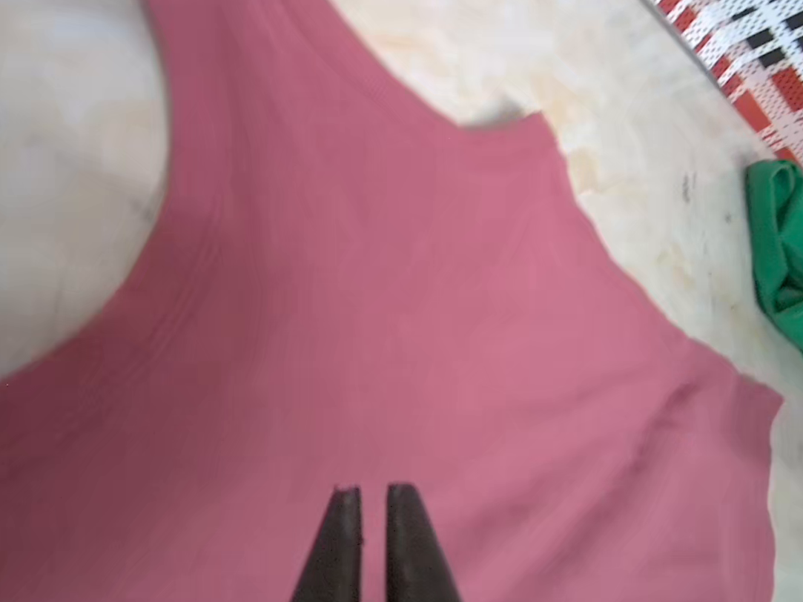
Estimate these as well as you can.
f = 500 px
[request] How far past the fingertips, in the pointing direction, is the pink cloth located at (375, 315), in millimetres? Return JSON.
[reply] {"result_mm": 97}
